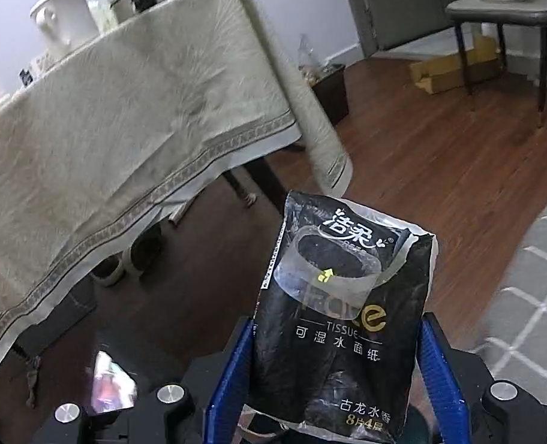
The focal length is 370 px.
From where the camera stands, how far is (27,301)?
479mm

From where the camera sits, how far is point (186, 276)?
3.853 ft

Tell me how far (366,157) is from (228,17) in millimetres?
905

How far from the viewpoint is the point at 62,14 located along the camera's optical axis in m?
0.40

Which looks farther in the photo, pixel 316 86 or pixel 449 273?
pixel 316 86

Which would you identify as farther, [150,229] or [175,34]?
[150,229]

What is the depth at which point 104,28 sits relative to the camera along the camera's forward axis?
1.542 feet

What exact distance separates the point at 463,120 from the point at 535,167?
40.2cm

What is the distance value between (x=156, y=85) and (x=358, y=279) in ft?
1.52

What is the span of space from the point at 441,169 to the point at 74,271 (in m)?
1.04

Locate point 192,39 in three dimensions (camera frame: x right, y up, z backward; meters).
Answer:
(-0.124, 0.257, -0.471)

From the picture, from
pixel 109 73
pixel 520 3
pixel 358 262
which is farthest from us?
pixel 520 3

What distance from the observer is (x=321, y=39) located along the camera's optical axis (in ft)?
6.61

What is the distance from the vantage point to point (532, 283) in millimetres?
165

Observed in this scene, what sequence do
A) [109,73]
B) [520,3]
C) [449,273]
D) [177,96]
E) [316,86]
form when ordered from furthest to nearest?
[316,86]
[520,3]
[449,273]
[177,96]
[109,73]

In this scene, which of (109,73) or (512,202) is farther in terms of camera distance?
(512,202)

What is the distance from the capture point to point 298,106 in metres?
0.57

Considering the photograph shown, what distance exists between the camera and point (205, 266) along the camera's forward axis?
46.18 inches

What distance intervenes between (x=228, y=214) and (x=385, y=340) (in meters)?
1.27

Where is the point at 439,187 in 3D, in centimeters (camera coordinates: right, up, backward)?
(49.0, 10.4, -101.5)

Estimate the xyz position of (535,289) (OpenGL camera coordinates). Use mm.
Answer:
(141, -38, -161)

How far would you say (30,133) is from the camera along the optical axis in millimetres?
409

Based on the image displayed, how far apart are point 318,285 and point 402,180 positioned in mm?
1081
